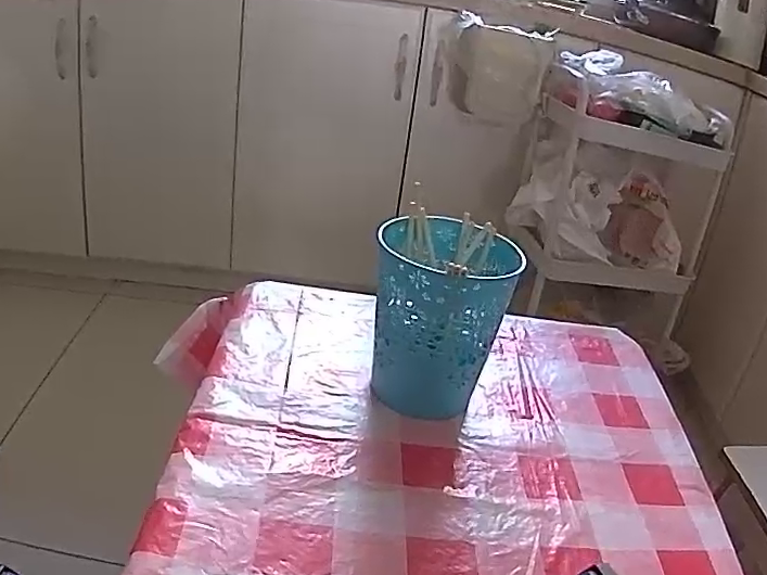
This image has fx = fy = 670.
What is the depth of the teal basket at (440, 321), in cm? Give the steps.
True size ≈ 11.0 cm
Edges: (376, 311), (495, 334)
Size in pixels = √((495 − 376)² + (334 − 311)²) = 121 px
Distance from the camera = focal length × true size / size in pixels = 670 × 11.0 / 121 = 60.9 cm
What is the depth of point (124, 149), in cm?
145.6
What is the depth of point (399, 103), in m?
1.321
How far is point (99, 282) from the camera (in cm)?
166.2
